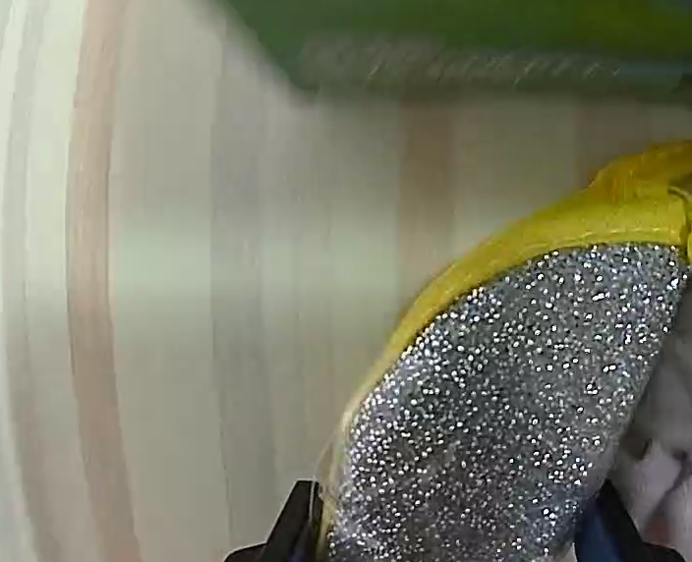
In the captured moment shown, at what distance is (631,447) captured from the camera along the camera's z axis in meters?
0.10

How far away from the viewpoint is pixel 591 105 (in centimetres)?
11.8

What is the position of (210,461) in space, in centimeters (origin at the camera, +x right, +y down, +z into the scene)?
(-3.2, 4.0, 13.1)

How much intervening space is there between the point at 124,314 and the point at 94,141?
42 mm

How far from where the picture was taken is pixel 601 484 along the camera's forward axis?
0.299 ft

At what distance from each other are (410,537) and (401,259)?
56mm

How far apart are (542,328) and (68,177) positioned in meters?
0.11

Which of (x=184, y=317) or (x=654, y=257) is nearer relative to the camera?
(x=654, y=257)

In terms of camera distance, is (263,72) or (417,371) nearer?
(417,371)

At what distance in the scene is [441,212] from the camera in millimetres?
123

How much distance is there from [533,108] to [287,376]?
77 mm

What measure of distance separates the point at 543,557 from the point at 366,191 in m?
0.08

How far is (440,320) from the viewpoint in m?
0.09

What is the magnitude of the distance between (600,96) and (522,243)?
4.7 centimetres

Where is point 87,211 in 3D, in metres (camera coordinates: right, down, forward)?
(-0.062, -0.017, 0.134)

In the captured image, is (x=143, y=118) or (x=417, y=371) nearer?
(x=417, y=371)

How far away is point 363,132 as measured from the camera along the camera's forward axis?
0.12m

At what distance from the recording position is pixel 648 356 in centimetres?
8.8

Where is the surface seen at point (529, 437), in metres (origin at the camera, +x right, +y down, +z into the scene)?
(0.028, 0.025, 0.089)

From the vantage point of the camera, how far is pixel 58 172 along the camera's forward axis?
0.445 feet

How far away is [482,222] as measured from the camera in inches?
4.79
